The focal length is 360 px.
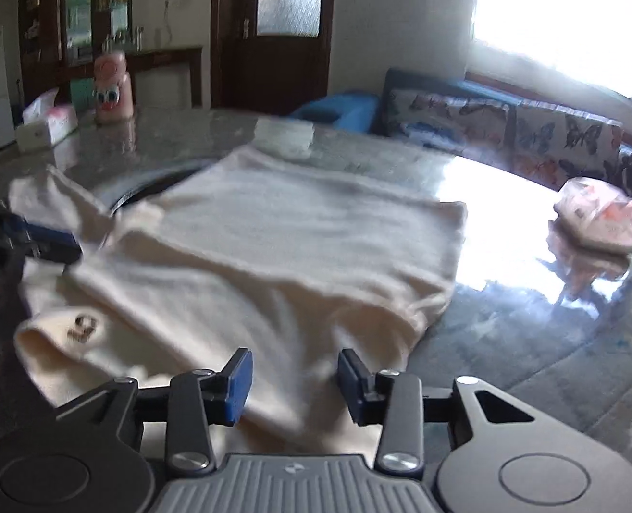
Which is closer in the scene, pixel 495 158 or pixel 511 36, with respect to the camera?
pixel 495 158

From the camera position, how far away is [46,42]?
2.689 meters

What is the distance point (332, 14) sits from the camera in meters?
1.734

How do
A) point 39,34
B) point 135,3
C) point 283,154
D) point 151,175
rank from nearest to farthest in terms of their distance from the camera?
1. point 151,175
2. point 283,154
3. point 135,3
4. point 39,34

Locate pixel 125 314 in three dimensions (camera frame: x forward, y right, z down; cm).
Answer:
(18.6, -11.1, 3.3)

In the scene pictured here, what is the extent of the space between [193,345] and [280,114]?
2.397 meters

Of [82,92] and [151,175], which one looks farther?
[82,92]

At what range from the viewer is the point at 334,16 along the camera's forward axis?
1738mm

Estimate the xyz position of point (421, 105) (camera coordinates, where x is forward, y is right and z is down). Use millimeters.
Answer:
(1611, 531, -748)

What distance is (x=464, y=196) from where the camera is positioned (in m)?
0.409

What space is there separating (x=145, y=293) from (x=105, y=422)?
0.174m

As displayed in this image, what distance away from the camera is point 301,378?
0.173 m

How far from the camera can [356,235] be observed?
300mm

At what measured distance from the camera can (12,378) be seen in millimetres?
145

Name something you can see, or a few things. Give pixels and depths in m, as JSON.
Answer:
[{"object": "tissue box", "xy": [49, 126], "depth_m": 0.484}, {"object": "dark logo", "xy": [83, 327], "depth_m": 0.166}, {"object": "garment", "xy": [294, 236], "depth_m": 0.294}]

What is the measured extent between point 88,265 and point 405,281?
0.766 feet

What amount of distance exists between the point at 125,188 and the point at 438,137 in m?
1.502

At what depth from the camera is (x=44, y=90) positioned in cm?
295.1
